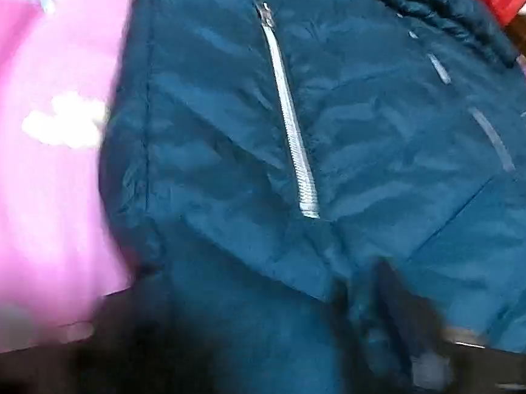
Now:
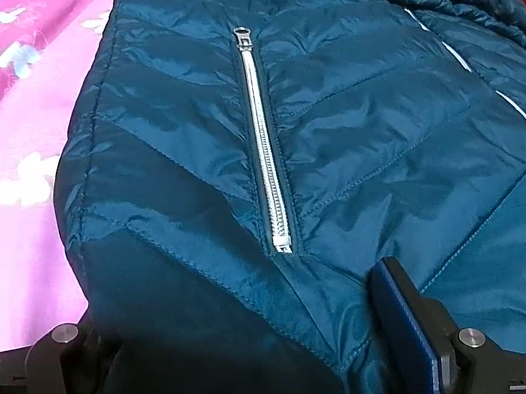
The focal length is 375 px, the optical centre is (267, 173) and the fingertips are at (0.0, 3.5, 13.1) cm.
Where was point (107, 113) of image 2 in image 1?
[157, 72]
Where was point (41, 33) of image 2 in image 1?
out of view
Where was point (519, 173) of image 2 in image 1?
[484, 180]
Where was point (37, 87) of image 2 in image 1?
[66, 24]
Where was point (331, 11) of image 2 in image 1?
[340, 5]
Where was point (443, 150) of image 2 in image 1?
[430, 152]
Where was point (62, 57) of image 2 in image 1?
out of view
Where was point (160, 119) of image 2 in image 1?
[203, 85]
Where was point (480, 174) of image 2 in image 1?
[456, 177]
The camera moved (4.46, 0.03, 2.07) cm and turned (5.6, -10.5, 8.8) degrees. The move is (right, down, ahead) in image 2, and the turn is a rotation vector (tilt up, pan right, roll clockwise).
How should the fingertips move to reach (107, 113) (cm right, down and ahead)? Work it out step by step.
Same point in image 1: (157, 72)
Lens distortion: large, but it mostly cancels out here
With the camera's turn undone = (157, 72) rotated by (-5.6, 10.5, -8.8) degrees = (219, 125)
Disparity in x = 219 - 107 = 112 px
Pixels from centre = 219 - 267 = -48 px
Depth = (focal length * move right - pixels from centre * move ahead) / disparity = (375 * 4.46 - (-48) * 2.07) / 112 = (1672.5 - (-99.36)) / 112 = 1771.86 / 112 = 15.8 cm
Right of the camera ≈ -7.3 cm
Down from the camera ≈ -2.7 cm
From the fingertips = (right, down, depth) - fingertips = (-7.3, -2.7, 15.8) - (0.0, 3.5, 13.1) = (-7.3, -6.2, 2.7) cm
Between the fingers? no
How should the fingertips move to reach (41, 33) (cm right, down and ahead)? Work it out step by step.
Same point in image 1: out of view, so can't triangulate
Estimated depth ≈ 23.0 cm
Right of the camera ≈ -16.9 cm
Down from the camera ≈ -10.5 cm
From the fingertips = (right, down, depth) - fingertips = (-16.9, -10.5, 23.0) - (0.0, 3.5, 13.1) = (-16.9, -14.0, 9.9) cm
Between the fingers? no
